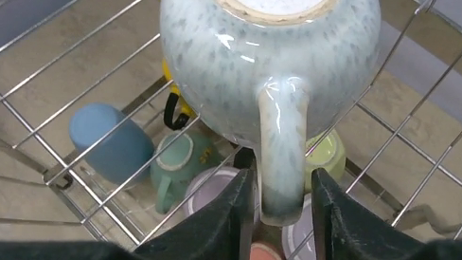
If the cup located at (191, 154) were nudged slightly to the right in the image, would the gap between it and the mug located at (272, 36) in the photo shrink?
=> yes
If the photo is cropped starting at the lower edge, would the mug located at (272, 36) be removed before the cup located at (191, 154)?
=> no
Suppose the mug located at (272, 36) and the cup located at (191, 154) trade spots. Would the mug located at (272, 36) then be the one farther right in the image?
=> no
